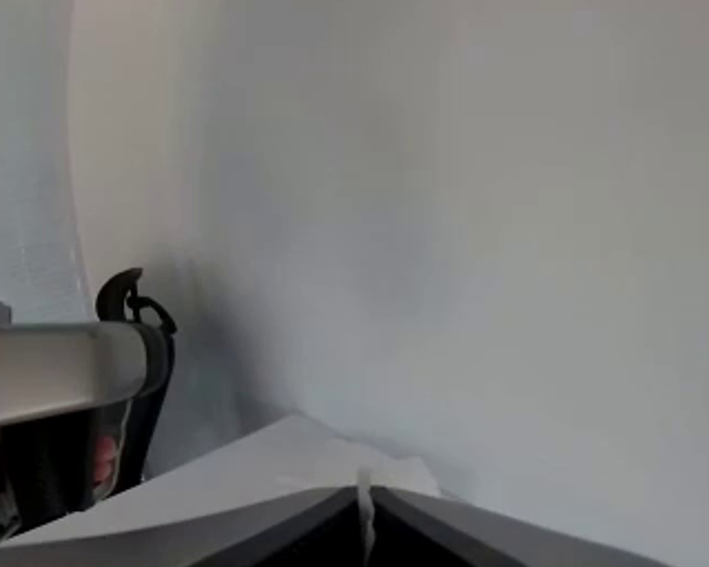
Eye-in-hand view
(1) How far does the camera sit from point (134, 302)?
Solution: Maybe 29.0 inches.
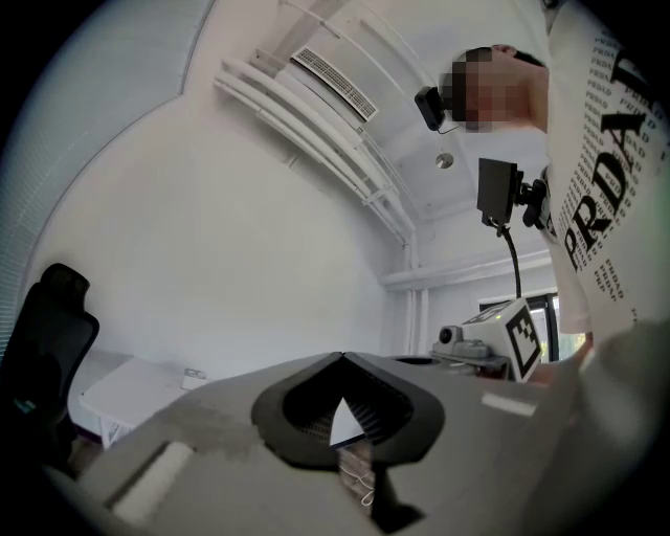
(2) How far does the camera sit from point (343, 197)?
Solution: Maybe 78.9 inches.
